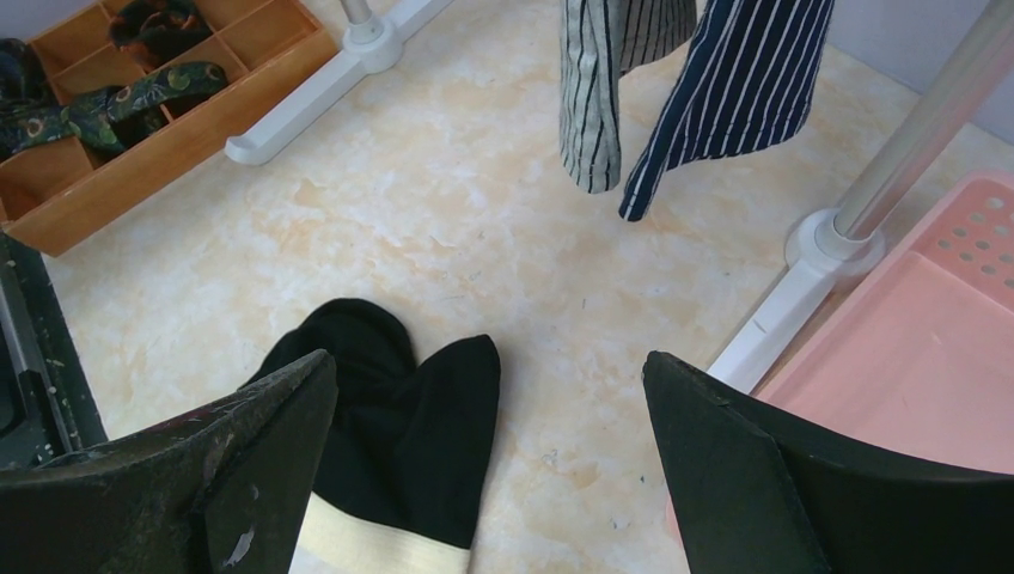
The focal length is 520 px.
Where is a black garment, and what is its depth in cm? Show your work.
Pixel: (410, 435)
Opposite edges: (346, 512), (400, 324)
Apparent size = sqrt((400 - 346)^2 + (512 - 324)^2) = 196 px
Physical size: about 13.7 cm
Depth = focal length * physical size / apparent size = 520 * 13.7 / 196 = 36.3 cm
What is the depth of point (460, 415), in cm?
34.8
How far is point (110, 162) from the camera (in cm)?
47.3
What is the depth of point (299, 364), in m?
0.125
